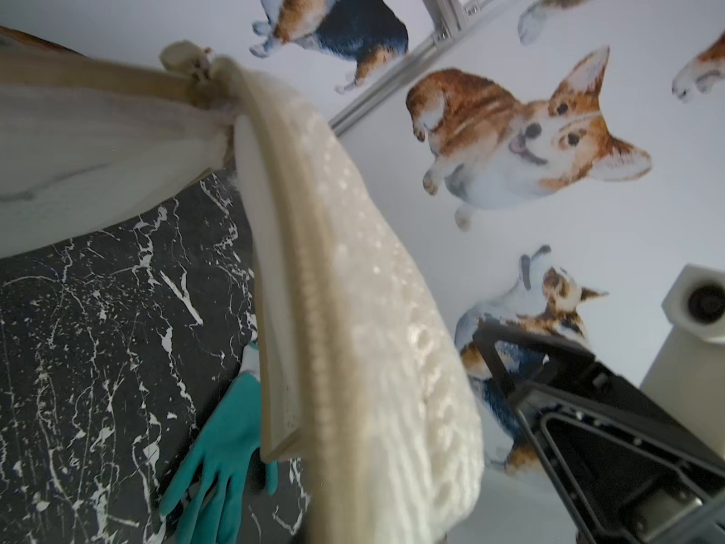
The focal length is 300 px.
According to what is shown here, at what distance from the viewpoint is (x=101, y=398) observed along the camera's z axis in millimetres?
300

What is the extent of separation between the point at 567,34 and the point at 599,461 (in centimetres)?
62.7

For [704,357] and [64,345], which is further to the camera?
[64,345]

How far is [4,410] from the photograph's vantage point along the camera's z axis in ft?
0.819

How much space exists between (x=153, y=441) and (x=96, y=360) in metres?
0.098

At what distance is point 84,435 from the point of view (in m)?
0.282

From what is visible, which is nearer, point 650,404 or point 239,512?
point 650,404

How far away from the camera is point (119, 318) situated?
33.5cm

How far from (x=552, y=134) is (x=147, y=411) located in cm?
70.4

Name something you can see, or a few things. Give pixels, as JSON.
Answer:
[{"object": "laundry bag", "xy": [362, 283]}]

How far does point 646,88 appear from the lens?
466 millimetres

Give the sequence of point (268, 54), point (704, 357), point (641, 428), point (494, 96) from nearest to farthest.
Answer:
point (641, 428) → point (704, 357) → point (268, 54) → point (494, 96)

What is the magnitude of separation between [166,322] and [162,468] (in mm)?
148

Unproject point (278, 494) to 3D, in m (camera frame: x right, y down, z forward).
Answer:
(-0.113, 0.279, 0.414)

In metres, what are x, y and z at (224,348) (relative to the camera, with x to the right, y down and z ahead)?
(-0.191, 0.098, 0.422)

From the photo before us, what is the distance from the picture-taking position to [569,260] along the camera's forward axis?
0.530 meters

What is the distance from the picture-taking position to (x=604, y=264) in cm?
50.4

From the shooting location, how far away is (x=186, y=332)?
0.389 metres
